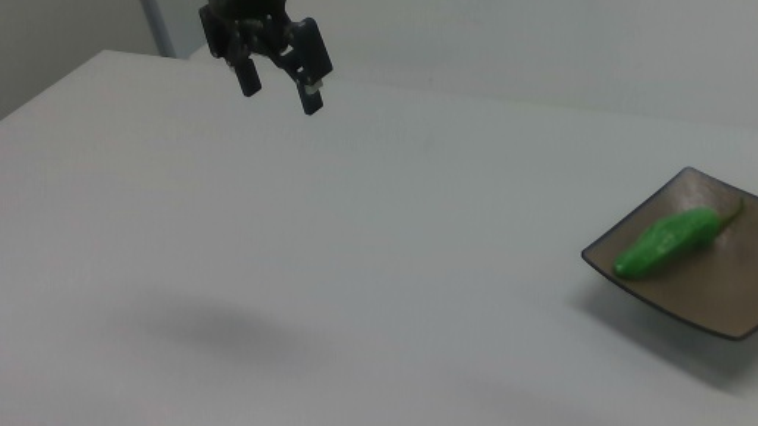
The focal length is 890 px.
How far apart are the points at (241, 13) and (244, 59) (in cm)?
11.1
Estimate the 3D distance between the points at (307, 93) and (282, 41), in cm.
5.6
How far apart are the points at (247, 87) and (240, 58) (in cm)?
3.4
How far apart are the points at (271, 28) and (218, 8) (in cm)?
5.2
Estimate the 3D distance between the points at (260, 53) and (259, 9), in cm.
6.4
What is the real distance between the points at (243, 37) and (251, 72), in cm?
7.3
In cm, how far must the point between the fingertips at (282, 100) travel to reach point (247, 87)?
4.5
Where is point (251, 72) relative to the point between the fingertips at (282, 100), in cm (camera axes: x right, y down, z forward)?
-3.6, -3.0, 1.4
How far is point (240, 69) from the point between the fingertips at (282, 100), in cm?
5.5
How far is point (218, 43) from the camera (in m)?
0.928
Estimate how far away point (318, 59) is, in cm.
87.4
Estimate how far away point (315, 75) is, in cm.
86.3
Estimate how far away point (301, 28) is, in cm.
84.4
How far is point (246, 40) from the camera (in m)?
0.894
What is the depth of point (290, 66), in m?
0.874
